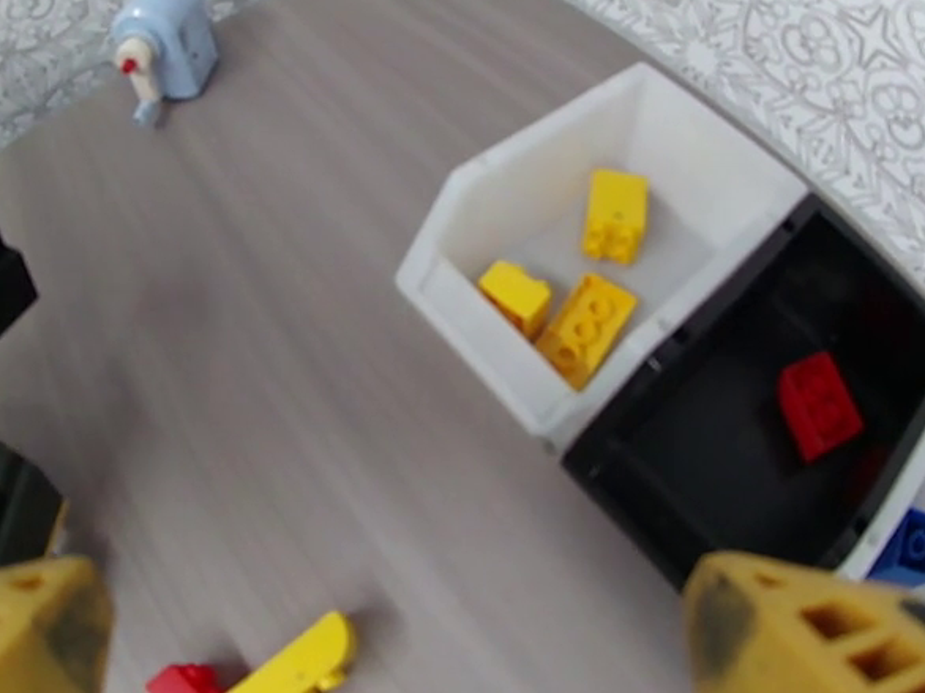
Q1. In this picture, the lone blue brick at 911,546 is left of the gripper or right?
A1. right

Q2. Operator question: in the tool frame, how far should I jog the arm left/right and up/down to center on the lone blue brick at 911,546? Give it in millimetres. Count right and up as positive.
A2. 236, -123

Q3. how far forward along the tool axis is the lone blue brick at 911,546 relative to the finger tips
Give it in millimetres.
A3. 74

